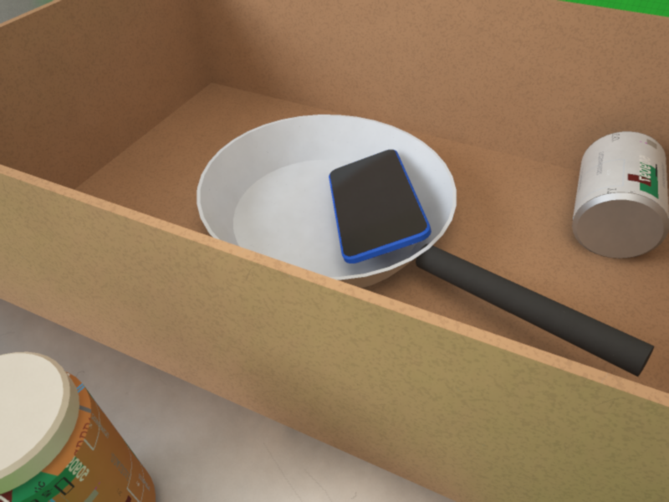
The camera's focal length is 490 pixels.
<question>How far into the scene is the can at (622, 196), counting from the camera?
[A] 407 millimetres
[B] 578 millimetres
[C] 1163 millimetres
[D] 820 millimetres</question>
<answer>A</answer>
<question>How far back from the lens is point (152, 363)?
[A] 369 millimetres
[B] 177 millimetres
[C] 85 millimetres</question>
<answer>A</answer>
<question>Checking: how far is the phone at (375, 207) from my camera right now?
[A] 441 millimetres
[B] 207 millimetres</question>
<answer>A</answer>
